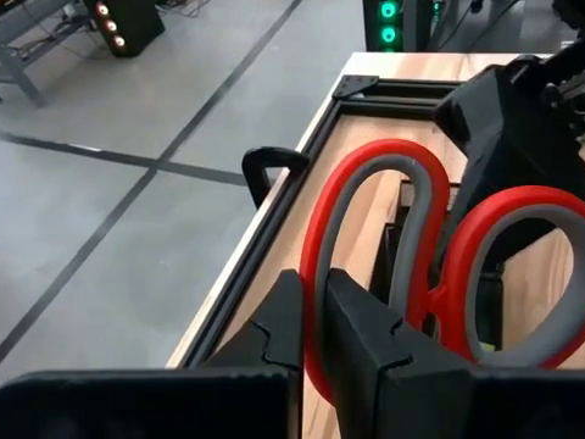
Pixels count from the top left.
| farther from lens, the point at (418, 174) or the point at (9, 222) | the point at (9, 222) |
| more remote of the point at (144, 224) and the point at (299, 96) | the point at (299, 96) |
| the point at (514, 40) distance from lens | 1.95 m |
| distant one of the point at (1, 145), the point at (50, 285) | the point at (1, 145) |
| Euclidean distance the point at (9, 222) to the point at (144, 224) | 0.87 m |
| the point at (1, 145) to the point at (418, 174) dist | 3.37 m |
